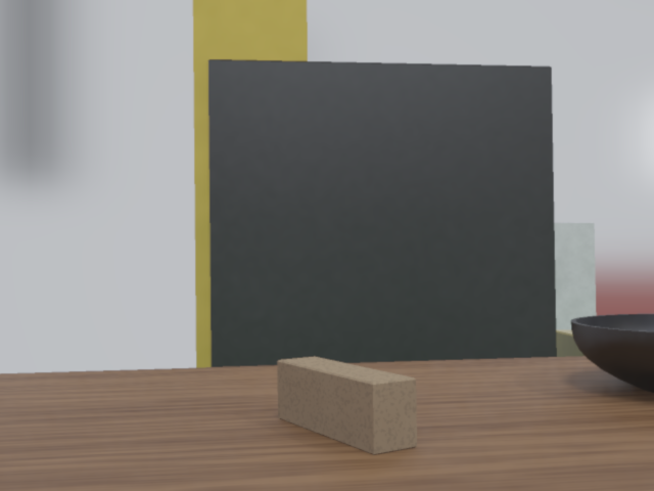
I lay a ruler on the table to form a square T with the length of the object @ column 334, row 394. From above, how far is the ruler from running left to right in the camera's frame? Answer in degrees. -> approximately 32°
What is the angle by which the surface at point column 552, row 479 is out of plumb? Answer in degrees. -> approximately 90°
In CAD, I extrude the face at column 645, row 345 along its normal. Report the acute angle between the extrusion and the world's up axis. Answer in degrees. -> approximately 80°
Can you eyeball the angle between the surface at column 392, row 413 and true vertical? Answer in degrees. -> approximately 0°
